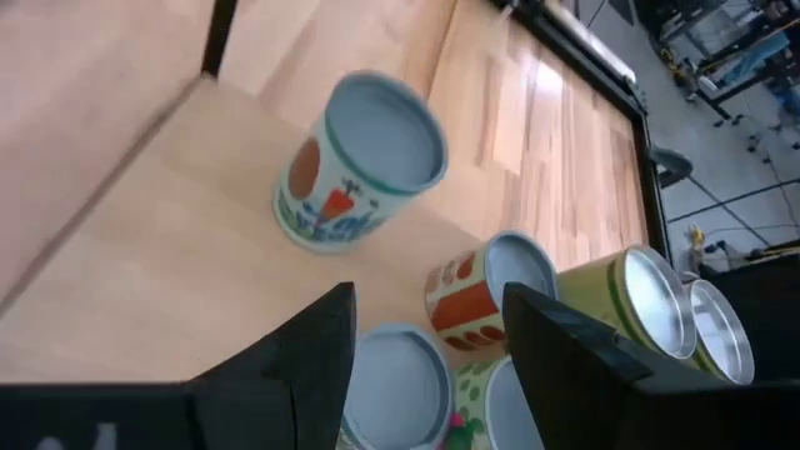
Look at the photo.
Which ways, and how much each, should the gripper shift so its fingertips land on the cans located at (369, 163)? left 2.3 cm, up 1.9 cm and forward 8.4 cm
